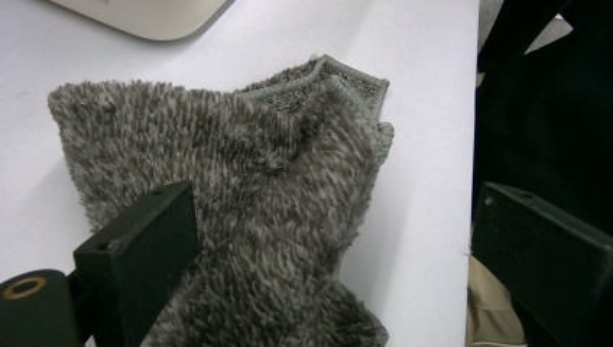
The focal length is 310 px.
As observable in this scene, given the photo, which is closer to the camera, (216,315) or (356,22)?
(216,315)

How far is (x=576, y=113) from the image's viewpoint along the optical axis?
274mm

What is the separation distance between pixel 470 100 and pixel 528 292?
0.183 m

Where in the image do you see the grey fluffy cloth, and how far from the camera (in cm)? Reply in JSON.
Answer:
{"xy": [239, 216], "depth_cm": 12.1}

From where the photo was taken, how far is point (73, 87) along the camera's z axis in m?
0.114

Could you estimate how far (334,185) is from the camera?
0.100m

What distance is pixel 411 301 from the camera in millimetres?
152

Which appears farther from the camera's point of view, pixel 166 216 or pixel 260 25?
pixel 260 25

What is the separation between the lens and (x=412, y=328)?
146mm

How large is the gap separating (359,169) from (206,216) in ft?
0.187

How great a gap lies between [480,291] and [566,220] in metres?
0.235

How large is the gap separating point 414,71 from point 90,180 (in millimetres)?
210

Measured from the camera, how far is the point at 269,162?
140mm

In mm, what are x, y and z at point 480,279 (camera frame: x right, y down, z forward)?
(148, 90, 264)

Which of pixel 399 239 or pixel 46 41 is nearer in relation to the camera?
pixel 399 239

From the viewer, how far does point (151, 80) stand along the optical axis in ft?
0.613

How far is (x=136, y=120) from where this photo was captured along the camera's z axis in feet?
0.378

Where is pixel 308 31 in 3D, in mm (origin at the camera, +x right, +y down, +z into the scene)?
(1, -105, 230)
